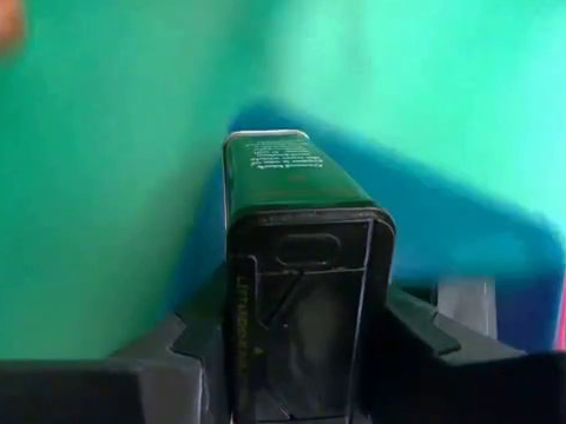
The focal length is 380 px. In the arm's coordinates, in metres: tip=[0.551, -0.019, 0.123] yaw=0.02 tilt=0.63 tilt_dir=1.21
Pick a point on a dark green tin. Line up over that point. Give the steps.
Dark green tin: pixel (300, 253)
Going straight down, the gripper lands at: (290, 278)
Offset right in the picture ≈ -0.012 m (as if seen from straight overhead; perspective puts the point's pixel right of the landing spot)
Offset up in the picture ≈ 0.002 m
Picture right, in the arm's axes = (cos(yaw), sin(yaw)) = (cos(0.02), sin(0.02)) = (1.000, 0.020)
Picture up, in the arm's axes = (-sin(yaw), cos(yaw)) = (-0.020, 1.000)
Move = offset right × picture right + offset up × picture up = -0.012 × (1.000, 0.020) + 0.002 × (-0.020, 1.000) = (-0.012, 0.002) m
Goal = tip + move = (0.551, -0.019) + (-0.012, 0.002) = (0.539, -0.017) m
Distance to move = √((-0.012)² + 0.002²) = 0.012 m
Lined up already (within 0.02 m)? 0.012 < 0.02, so yes
